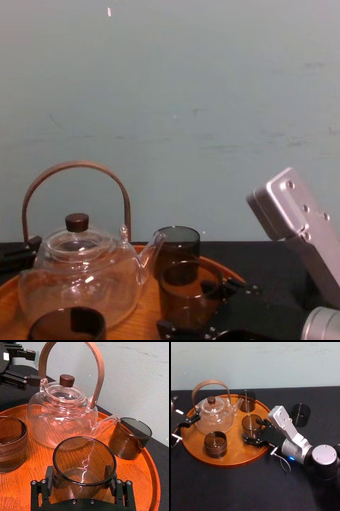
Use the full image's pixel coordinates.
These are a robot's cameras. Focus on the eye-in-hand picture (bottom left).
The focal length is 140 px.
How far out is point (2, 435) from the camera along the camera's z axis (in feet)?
0.712

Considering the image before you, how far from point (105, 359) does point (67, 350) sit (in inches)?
7.27

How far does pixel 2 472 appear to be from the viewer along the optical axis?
7.44 inches

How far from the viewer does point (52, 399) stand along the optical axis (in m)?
0.206

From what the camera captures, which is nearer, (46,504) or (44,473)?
(46,504)

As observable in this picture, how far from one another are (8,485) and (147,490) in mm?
212

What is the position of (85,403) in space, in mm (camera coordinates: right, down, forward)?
(1, -37, 229)

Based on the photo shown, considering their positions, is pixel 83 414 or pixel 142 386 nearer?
pixel 83 414

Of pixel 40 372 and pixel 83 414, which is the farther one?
pixel 40 372

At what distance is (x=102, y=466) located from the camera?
181 mm

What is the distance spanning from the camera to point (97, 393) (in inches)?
8.32

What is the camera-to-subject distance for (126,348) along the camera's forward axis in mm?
373

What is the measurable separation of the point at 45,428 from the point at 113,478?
0.120 metres

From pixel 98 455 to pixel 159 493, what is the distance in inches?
4.56

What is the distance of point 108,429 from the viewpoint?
1.135 ft

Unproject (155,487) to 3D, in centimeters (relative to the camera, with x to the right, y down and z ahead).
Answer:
(11.2, 9.7, 22.4)

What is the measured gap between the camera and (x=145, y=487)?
9.05 inches

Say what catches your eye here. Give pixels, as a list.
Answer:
- glass (84, 463)
